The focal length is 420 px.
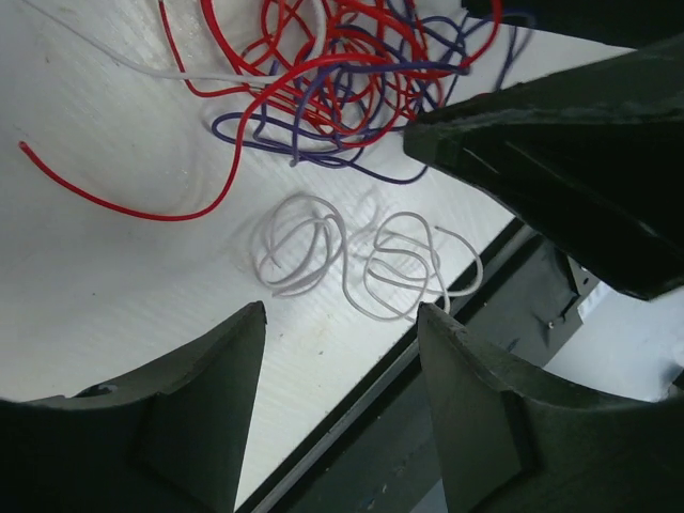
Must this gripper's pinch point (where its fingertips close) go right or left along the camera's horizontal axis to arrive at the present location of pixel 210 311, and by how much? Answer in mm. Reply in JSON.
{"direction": "left", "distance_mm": 55}

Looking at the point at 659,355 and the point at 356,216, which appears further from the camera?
the point at 659,355

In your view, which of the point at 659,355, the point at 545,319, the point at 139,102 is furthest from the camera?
the point at 659,355

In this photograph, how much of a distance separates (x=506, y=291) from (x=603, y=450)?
25.0 cm

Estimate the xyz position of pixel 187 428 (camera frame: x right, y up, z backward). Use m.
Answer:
(-0.029, -0.030, -0.076)

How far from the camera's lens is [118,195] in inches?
5.49

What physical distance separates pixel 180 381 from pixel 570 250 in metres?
0.105

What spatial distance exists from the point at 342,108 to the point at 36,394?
6.24 inches

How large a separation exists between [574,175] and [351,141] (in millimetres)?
95

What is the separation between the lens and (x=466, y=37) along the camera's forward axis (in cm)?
18.3

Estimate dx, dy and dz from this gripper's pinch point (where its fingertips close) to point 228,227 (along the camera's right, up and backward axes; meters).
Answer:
(-0.044, 0.031, -0.015)

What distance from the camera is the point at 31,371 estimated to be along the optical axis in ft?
0.491

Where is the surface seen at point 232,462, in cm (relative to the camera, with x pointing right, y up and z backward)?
(-2.8, -5.0, -10.6)

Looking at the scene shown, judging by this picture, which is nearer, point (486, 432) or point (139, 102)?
point (486, 432)

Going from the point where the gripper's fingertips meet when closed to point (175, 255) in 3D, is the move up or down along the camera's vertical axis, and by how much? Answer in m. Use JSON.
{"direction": "up", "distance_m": 0.020}

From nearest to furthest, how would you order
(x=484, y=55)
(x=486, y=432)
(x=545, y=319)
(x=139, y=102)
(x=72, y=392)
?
(x=486, y=432), (x=139, y=102), (x=72, y=392), (x=484, y=55), (x=545, y=319)

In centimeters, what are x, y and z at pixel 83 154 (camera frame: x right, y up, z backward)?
(-8.1, 3.4, -12.9)

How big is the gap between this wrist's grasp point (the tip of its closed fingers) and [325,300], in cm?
6.0

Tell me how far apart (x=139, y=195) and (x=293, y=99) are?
2.52 inches

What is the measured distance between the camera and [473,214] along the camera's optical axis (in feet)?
0.779

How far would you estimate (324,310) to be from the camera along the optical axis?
21.1 centimetres

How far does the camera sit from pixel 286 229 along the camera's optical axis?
0.179 meters

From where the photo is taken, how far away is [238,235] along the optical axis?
169mm

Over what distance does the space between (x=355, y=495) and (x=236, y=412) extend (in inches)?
9.03

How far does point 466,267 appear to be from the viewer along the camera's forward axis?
0.257 meters

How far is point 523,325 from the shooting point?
1.029 ft

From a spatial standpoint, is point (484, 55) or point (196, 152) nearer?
point (196, 152)
